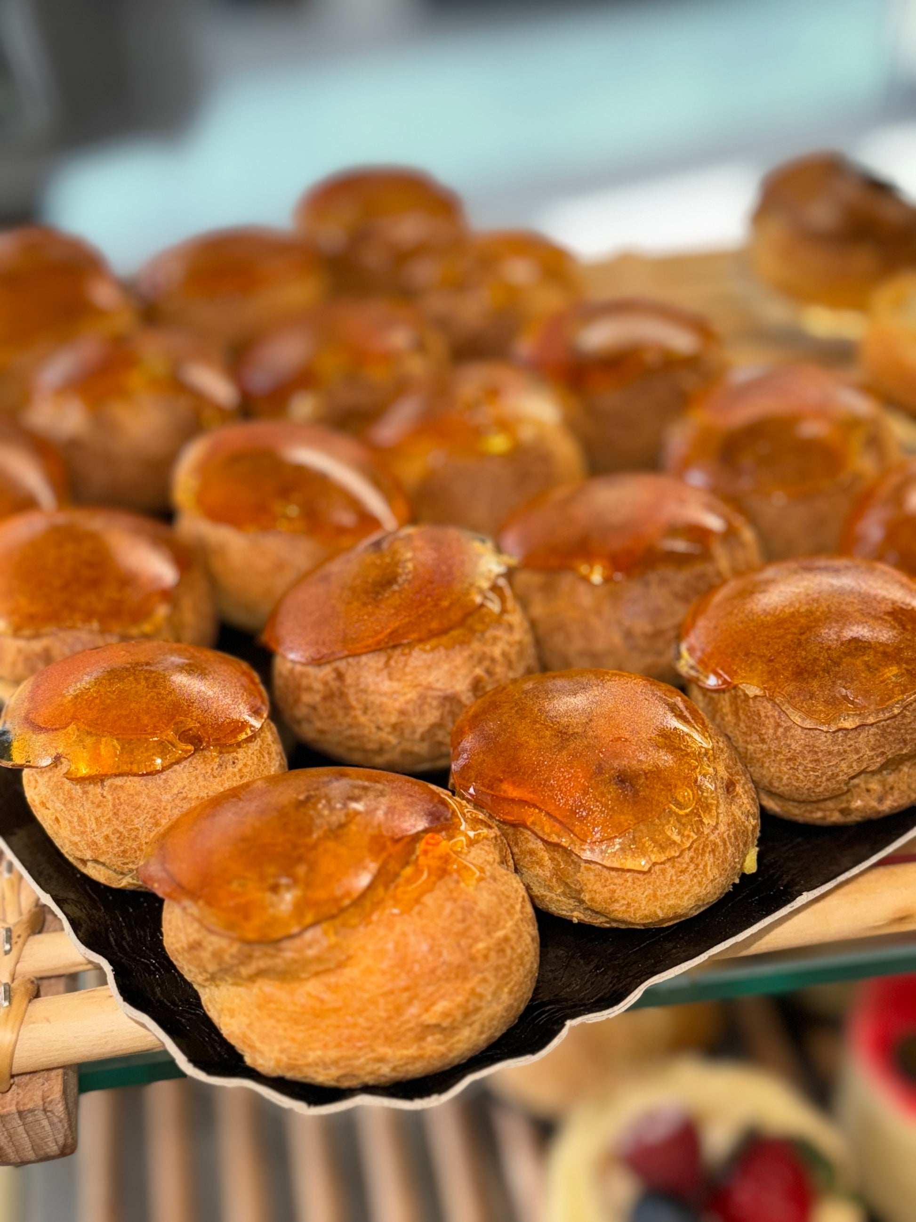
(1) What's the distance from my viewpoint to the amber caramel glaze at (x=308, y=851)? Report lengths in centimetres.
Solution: The amber caramel glaze at (x=308, y=851) sits about 30.7 centimetres away.
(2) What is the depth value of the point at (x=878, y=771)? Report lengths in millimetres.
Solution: Its depth is about 346 millimetres.
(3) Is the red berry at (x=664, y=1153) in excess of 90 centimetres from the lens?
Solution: no
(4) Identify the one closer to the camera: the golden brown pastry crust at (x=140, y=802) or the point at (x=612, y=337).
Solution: Looks like the golden brown pastry crust at (x=140, y=802).
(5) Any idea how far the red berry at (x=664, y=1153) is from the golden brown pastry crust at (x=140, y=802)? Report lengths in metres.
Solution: Around 0.174 metres.
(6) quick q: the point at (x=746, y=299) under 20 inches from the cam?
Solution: no
